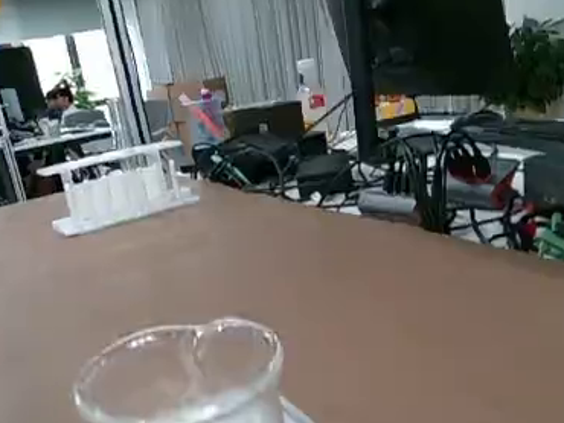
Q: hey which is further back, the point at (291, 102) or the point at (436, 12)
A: point at (291, 102)
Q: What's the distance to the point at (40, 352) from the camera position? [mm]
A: 454
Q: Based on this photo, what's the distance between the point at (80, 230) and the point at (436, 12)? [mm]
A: 658
